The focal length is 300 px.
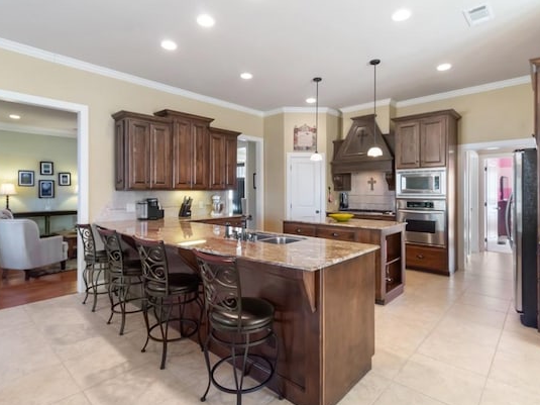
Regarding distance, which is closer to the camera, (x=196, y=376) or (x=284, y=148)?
(x=196, y=376)

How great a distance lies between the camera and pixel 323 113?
6.00 m

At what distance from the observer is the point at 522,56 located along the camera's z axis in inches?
144

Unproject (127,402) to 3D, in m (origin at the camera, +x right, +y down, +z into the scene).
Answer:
(-0.89, 1.26, 1.94)

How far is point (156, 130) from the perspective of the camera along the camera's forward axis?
439cm

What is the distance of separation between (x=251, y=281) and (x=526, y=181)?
2901 mm

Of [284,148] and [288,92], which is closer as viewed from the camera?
[288,92]

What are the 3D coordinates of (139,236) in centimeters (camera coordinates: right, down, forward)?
(-120, 31, 282)

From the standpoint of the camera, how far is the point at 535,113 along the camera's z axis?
8.70ft

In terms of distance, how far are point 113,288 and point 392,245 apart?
3520 millimetres

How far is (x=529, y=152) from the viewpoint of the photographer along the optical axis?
9.60ft

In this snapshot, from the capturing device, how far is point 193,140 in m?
4.80

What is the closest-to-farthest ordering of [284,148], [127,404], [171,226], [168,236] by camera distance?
[127,404], [168,236], [171,226], [284,148]

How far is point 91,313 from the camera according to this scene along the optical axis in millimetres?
3361

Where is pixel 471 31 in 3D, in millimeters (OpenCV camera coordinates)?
(2141, -1809, 3104)

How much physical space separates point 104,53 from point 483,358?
4.99 metres

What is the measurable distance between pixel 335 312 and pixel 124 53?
379 centimetres

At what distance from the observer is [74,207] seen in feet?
25.4

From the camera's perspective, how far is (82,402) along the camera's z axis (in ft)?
6.40

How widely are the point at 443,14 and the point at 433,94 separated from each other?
2634 millimetres

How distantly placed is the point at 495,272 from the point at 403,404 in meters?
4.14

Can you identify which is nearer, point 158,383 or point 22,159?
point 158,383

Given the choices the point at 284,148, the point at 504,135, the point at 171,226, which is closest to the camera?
the point at 171,226
